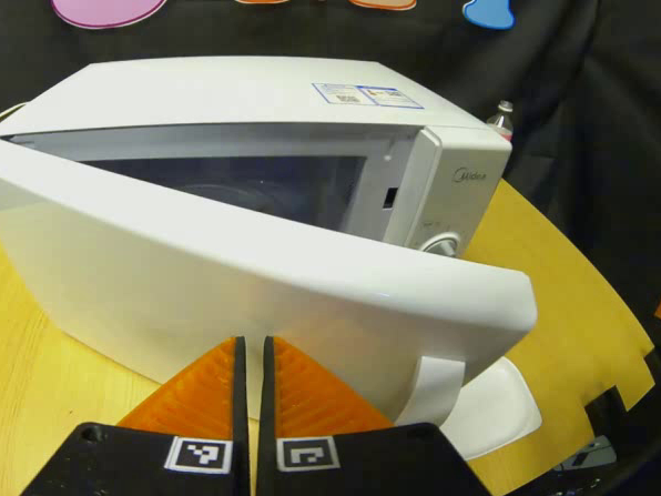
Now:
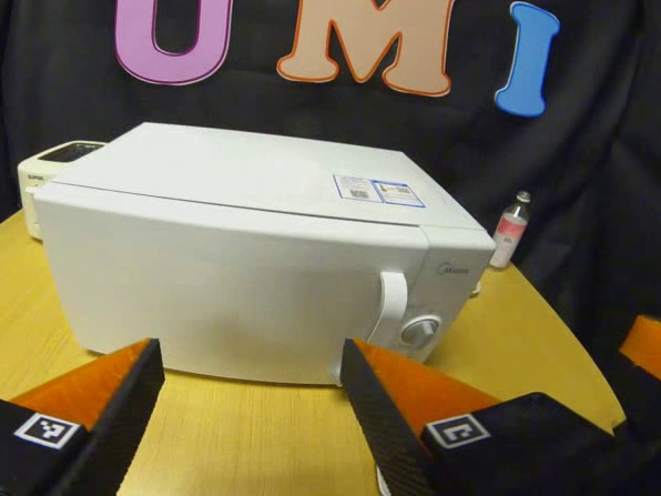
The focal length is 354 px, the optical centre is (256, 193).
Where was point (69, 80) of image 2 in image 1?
[7, 43]
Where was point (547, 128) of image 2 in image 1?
[518, 41]
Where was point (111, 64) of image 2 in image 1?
[49, 19]
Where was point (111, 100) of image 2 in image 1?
[53, 54]
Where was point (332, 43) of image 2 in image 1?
out of view
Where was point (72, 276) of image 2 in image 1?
[32, 242]
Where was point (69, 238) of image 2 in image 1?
[13, 199]
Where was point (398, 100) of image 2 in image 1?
[362, 16]
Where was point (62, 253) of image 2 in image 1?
[15, 216]
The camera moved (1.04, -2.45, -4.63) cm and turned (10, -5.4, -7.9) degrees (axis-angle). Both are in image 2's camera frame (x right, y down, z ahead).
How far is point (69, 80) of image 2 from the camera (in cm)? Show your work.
Same point in image 1: (7, 43)
Lens distortion: too large to triangulate
Estimated depth ≈ 70.9 cm
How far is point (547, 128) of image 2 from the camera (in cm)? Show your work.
Same point in image 1: (518, 41)
Lens distortion: too large to triangulate
Estimated depth ≈ 55.0 cm
